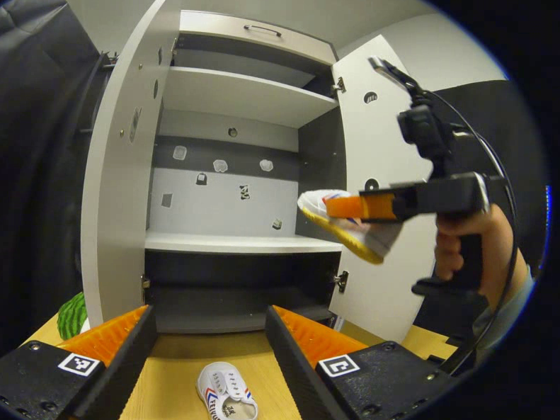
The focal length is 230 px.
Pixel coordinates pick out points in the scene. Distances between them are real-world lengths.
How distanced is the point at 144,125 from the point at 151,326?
0.876 feet

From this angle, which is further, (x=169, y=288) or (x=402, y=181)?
(x=169, y=288)

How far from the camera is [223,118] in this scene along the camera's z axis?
2.181ft

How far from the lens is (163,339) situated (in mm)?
409

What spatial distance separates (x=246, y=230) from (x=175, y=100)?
50.3cm

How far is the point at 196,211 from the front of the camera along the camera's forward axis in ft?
2.08

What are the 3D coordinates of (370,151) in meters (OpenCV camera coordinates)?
(0.212, -0.141, 0.467)

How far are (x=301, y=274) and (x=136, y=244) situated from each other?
52.4 cm

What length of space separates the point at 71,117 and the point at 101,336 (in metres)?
0.99

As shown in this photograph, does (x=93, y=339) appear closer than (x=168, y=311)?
Yes

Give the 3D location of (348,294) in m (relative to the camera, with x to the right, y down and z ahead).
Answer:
(0.170, 0.211, 0.472)

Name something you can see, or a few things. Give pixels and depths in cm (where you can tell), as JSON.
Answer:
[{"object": "wooden floor", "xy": [173, 406]}, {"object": "open shoe cabinet", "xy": [248, 95], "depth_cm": 54.5}]

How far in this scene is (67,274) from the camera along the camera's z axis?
0.61 m

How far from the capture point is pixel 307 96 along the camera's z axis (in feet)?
1.81

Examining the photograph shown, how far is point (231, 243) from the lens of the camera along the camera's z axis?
0.43 metres

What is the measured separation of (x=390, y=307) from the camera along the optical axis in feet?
1.19

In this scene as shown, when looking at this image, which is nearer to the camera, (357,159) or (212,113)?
(357,159)

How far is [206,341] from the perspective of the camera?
17.73 inches
